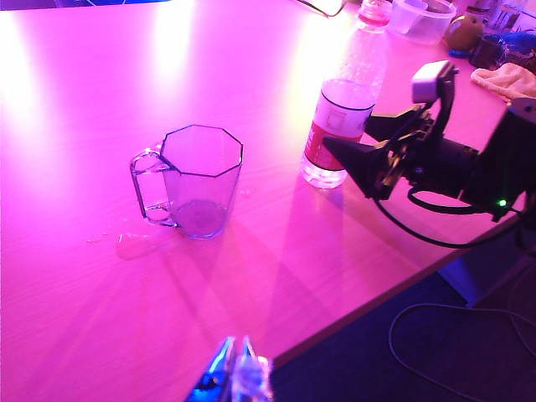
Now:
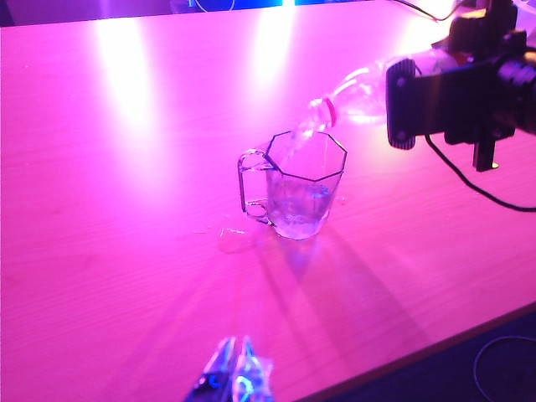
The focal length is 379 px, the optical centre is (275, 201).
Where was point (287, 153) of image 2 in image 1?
[183, 152]
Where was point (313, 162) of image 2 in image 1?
[212, 158]
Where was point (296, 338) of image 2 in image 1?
[206, 336]
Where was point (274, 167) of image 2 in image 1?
[171, 168]
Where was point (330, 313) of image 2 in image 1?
[239, 306]
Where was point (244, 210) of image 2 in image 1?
[144, 216]
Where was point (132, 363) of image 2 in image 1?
[28, 387]
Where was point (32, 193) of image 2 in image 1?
out of view
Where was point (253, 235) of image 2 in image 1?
[156, 238]
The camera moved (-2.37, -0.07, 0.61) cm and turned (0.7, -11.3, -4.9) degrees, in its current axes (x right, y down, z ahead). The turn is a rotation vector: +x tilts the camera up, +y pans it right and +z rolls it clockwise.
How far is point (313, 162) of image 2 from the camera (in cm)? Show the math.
Match in image 1: (212, 158)
Lens distortion: small
Corrected for the turn = (212, 158) rotated by (-0.7, 11.3, 4.9) degrees = (291, 161)
Parallax in x = 291 - 313 = -22 px
Pixels from centre = 291 - 275 = 16 px
Depth = (focal length * move right - pixels from centre * move ahead) / parallax = (379 * (-2.37) - 16 * 0.61) / (-22) = (-898.23 - 9.76) / (-22) = -907.99 / (-22) = 41.3 cm
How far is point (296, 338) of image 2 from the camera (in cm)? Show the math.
Match in image 1: (206, 336)
Lens distortion: small
Corrected for the turn = (206, 336) rotated by (-0.7, 11.3, 4.9) degrees = (270, 335)
Parallax in x = 270 - 296 = -26 px
Pixels from centre = 270 - 275 = -5 px
Depth = (focal length * move right - pixels from centre * move ahead) / parallax = (379 * (-2.37) - (-5) * 0.61) / (-26) = (-898.23 - (-3.05)) / (-26) = -895.18 / (-26) = 34.4 cm
